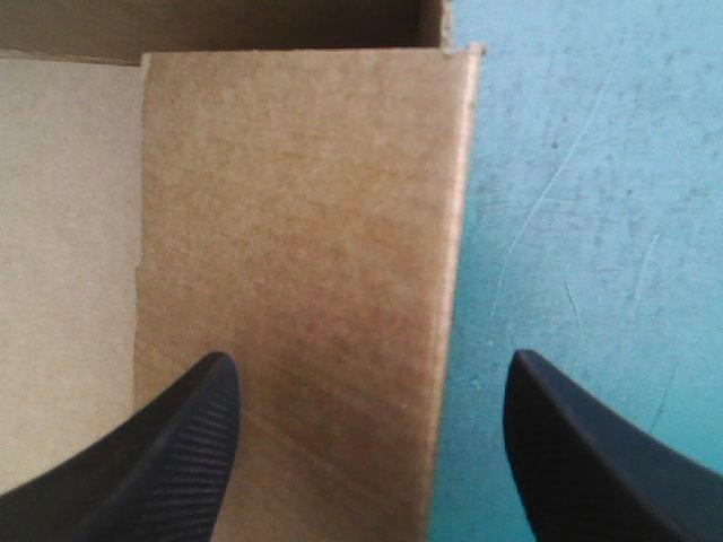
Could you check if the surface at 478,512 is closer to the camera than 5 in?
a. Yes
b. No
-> b. No
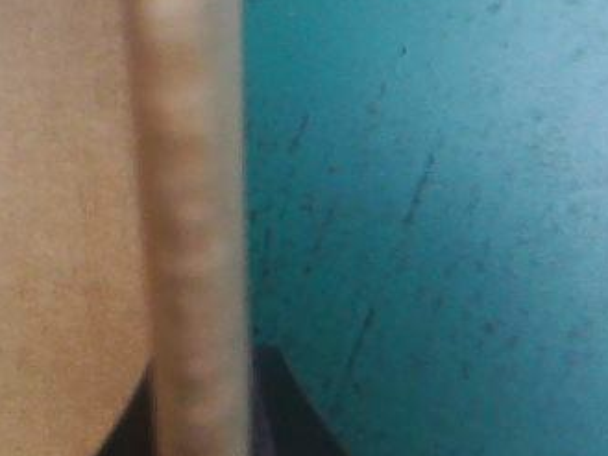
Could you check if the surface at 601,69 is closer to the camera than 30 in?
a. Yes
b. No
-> a. Yes
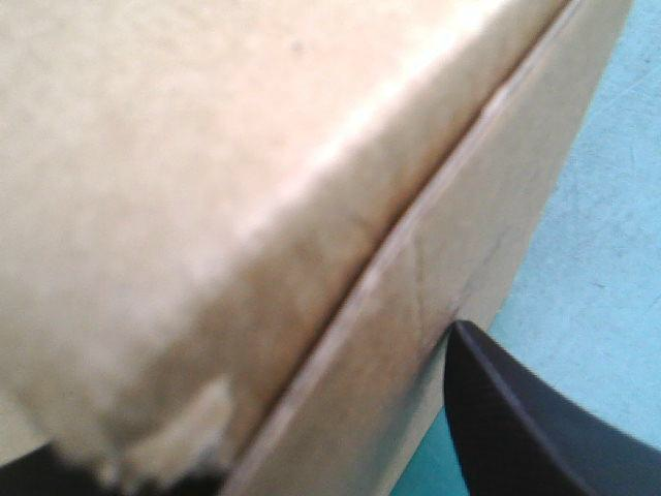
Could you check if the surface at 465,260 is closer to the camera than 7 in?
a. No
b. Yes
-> b. Yes
